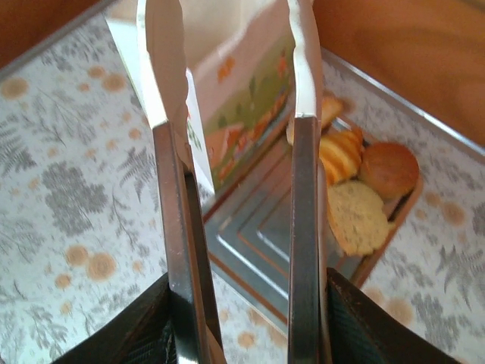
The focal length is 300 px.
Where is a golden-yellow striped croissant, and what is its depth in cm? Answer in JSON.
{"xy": [341, 148], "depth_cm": 46.2}
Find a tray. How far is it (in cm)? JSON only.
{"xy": [246, 219], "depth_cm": 46.5}
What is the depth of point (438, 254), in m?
0.465
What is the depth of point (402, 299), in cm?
43.8
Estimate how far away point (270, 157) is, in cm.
50.3
